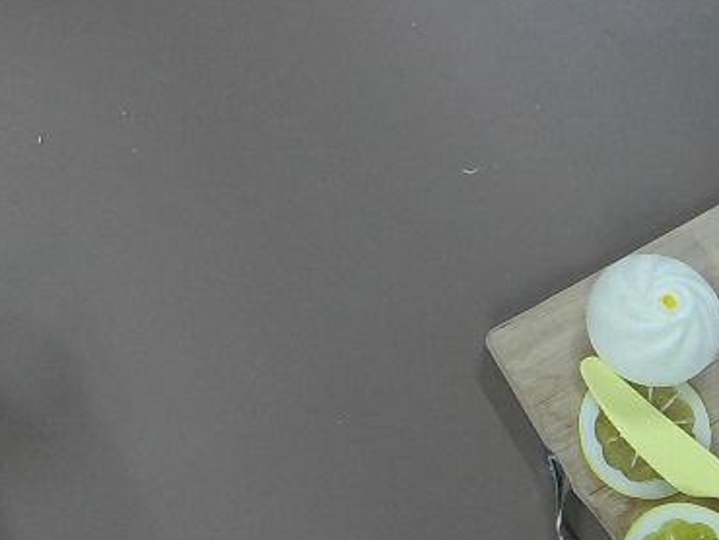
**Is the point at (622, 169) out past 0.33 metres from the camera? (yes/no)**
Yes

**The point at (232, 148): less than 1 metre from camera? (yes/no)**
Yes

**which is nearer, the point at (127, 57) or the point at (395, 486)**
The point at (395, 486)

